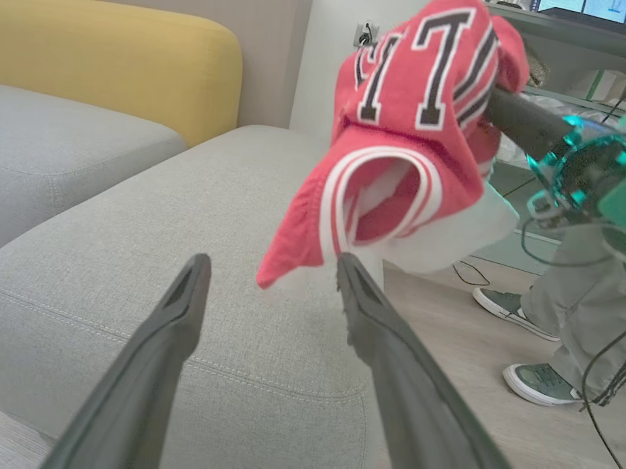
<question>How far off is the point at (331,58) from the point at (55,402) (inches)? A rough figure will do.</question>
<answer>56 in</answer>
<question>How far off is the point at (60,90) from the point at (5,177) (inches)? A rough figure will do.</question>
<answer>29 in</answer>
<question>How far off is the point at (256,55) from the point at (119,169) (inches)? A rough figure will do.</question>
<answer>29 in</answer>
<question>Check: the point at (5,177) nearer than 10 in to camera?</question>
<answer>no</answer>
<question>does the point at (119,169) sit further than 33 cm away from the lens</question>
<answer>yes</answer>
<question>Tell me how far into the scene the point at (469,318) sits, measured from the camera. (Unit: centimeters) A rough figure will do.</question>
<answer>108 cm</answer>
